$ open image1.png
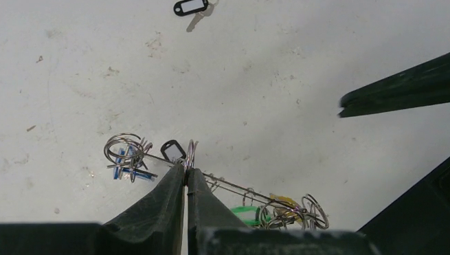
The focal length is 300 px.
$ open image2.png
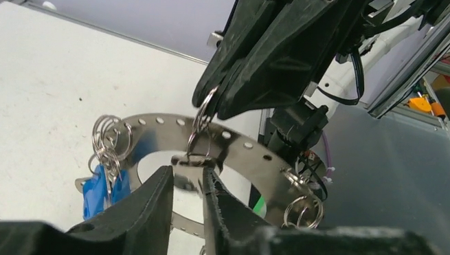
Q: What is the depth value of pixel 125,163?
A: Around 16.5 centimeters.
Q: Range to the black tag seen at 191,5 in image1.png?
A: I'd estimate 40.9 centimeters.
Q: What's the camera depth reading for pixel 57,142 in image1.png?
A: Estimated at 35.6 centimeters.
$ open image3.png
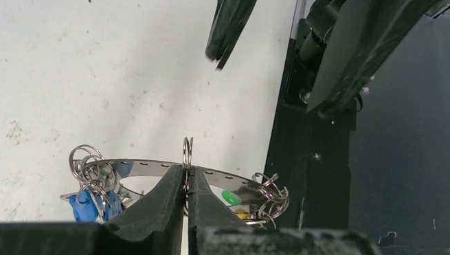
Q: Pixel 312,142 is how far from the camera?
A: That's 48.3 centimeters.
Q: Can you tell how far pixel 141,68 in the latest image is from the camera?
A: Roughly 47.4 centimeters.
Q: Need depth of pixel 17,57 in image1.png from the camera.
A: It's 36.8 centimeters away.
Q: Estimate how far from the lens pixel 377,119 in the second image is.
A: The depth is 81.1 centimeters.
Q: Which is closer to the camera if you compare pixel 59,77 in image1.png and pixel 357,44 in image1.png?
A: Pixel 59,77 in image1.png is nearer the lens.
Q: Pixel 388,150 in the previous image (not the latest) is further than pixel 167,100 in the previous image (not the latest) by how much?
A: 9.6 centimeters behind.
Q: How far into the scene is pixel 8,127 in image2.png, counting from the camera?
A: Pixel 8,127 in image2.png sits about 47.8 centimeters away.
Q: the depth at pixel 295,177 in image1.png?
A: Pixel 295,177 in image1.png sits about 38.8 centimeters away.
